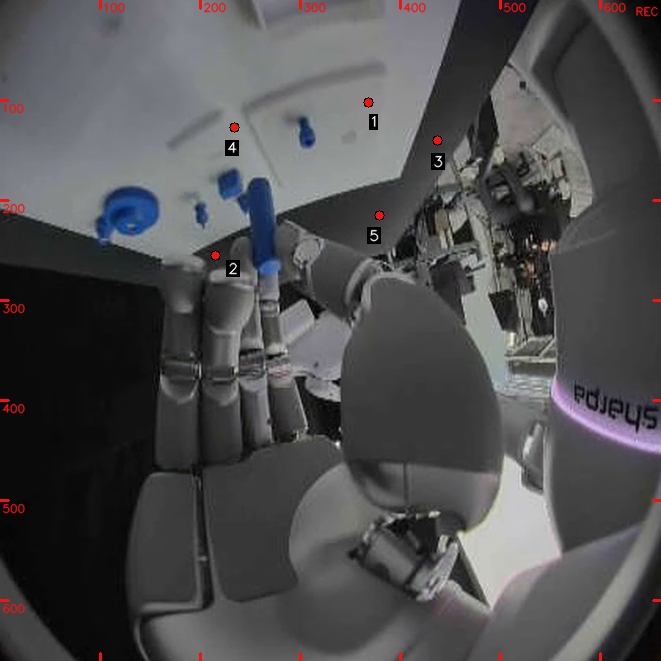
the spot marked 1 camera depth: 0.134 meters
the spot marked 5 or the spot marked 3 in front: The spot marked 3
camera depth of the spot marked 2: 0.340 meters
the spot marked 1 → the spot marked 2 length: 0.324 meters
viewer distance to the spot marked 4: 0.123 meters
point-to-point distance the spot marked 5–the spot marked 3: 0.190 meters
